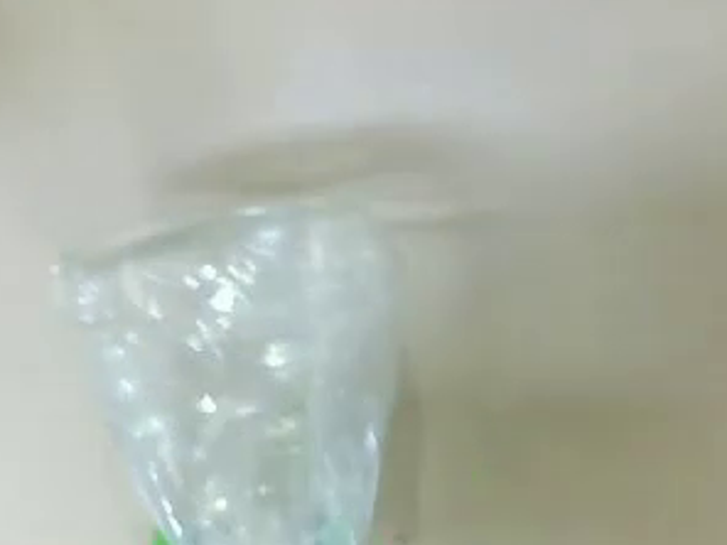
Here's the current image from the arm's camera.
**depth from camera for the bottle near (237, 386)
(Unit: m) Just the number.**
0.127

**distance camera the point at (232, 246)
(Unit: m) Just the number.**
0.135

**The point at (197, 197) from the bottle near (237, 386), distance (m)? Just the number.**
0.055

